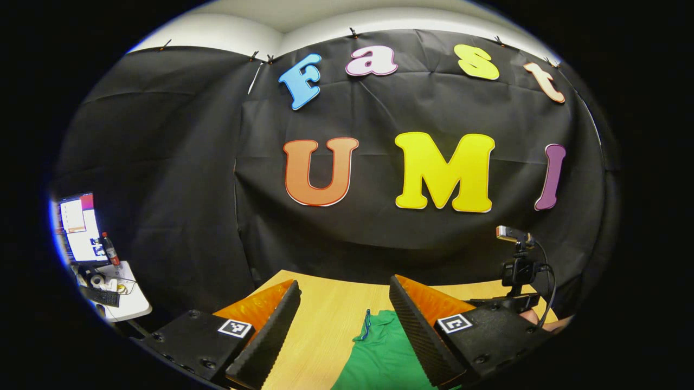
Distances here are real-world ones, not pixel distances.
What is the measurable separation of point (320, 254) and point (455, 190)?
1.809 feet

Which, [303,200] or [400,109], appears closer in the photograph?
[400,109]

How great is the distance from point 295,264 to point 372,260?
1.084ft

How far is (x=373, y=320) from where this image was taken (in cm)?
37.0

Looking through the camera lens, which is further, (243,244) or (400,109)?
(243,244)

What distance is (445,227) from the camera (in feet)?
1.636

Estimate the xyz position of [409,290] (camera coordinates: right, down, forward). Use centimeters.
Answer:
(4.5, 7.6, 10.4)

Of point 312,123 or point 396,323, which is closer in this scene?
point 396,323

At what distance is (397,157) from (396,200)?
0.154 metres

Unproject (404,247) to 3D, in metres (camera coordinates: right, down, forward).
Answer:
(0.197, 0.191, 0.545)

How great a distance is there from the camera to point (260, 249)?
2.291 feet

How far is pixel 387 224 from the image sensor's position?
0.551 m

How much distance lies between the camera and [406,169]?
1.671 ft

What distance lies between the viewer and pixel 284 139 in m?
0.645

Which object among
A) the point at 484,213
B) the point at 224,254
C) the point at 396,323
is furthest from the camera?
the point at 224,254

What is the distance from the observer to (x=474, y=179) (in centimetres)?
44.4

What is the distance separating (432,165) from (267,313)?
0.552 m

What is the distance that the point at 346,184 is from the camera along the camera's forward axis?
0.576 meters

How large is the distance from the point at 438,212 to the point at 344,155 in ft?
1.242

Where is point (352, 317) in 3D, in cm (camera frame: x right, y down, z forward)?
(1.7, 39.7, 39.6)

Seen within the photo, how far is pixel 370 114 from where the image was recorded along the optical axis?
533 millimetres

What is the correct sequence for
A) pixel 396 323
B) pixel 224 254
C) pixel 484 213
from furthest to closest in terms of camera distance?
pixel 224 254 > pixel 484 213 > pixel 396 323

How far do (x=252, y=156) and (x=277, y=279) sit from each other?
0.584 m
